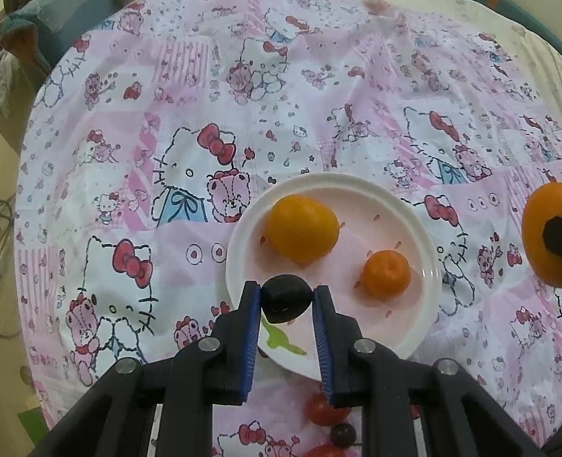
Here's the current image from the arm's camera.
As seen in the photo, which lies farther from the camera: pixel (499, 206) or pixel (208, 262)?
Pixel (499, 206)
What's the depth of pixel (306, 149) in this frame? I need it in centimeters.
About 29.4 centimetres
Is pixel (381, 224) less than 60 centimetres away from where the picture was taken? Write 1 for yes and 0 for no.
1
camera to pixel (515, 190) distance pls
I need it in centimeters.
About 29.1 centimetres
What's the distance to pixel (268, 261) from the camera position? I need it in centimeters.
About 24.9 centimetres
